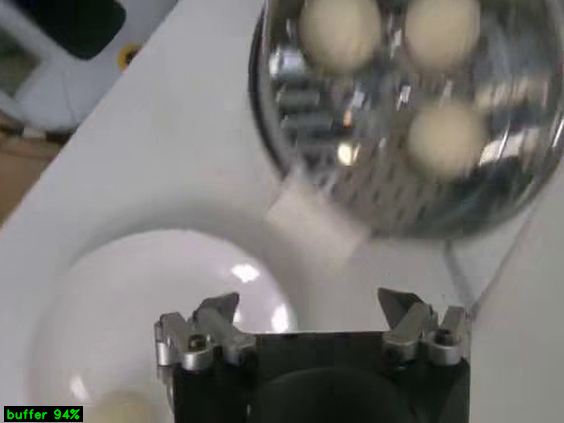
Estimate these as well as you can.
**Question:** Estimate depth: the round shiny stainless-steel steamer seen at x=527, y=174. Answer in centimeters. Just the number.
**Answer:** 33.2

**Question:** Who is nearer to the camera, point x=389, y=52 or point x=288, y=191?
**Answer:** point x=288, y=191

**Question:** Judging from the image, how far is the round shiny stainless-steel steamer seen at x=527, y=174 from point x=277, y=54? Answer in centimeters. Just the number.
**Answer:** 25.4

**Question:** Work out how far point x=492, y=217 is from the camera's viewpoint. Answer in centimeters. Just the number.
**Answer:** 32.2

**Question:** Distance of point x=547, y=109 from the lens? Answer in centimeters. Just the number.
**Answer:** 34.5

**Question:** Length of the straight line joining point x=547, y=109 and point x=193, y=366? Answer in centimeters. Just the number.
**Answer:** 38.2

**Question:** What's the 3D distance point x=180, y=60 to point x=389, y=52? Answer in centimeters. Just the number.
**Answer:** 26.0

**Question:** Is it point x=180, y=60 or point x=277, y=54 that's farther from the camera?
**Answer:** point x=180, y=60

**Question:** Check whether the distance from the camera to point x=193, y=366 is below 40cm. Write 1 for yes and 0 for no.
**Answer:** 1

